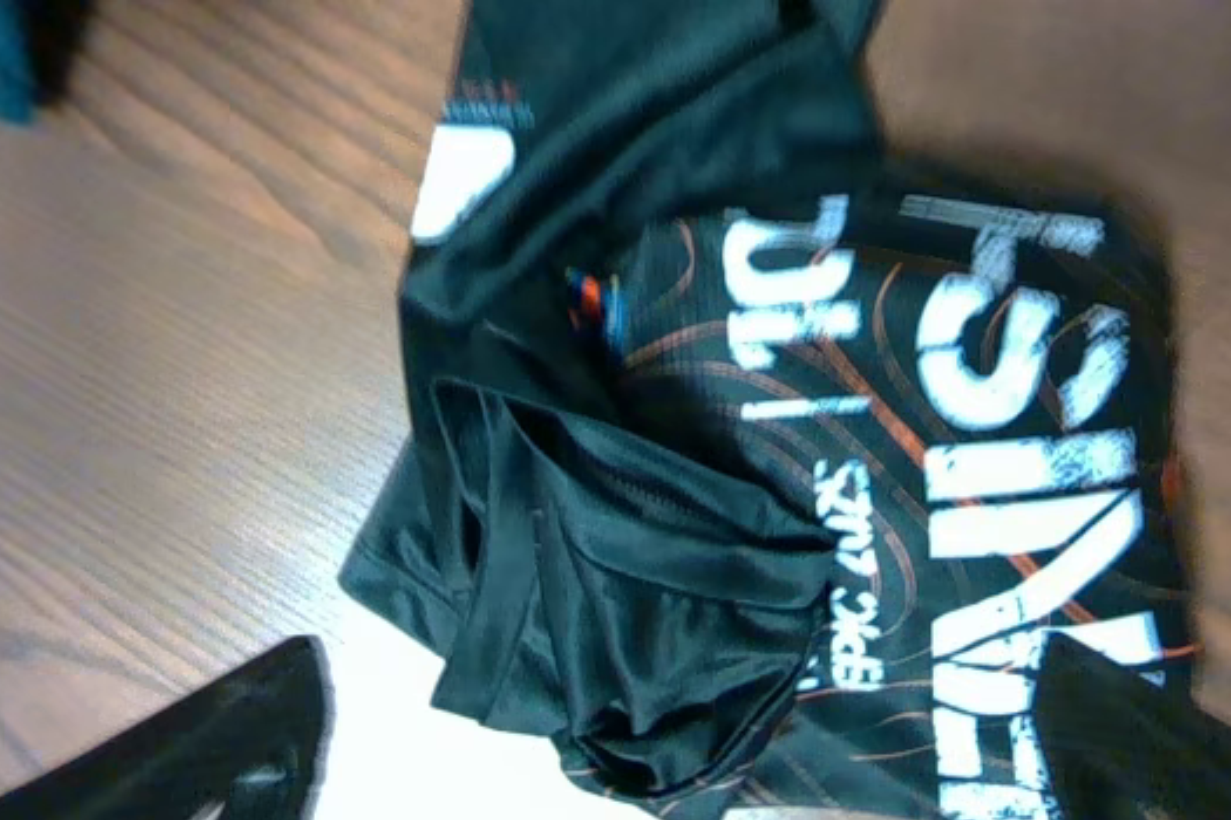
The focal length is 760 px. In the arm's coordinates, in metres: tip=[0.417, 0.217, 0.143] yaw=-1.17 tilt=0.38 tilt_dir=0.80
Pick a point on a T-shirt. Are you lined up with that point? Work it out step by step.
T-shirt: pixel (781, 479)
Spot straight below the gripper: (734, 529)
Offset right in the picture ≈ 0.012 m
Offset up in the picture ≈ 0.013 m
Picture right, in the arm's axes = (cos(yaw), sin(yaw)) = (cos(-1.17), sin(-1.17)) = (0.390, -0.921)
Picture up, in the arm's axes = (-sin(yaw), cos(yaw)) = (0.921, 0.390)
Move = offset right * picture right + offset up * picture up = 0.012 * (0.390, -0.921) + 0.013 * (0.921, 0.390) = (0.017, -0.006) m
New position = tip + move = (0.417, 0.217) + (0.017, -0.006) = (0.434, 0.211) m
Length of the move = sqrt(0.017^2 + (-0.006)^2) = 0.018 m
Lined up (within 0.02 m)? 0.018 < 0.02, so yes
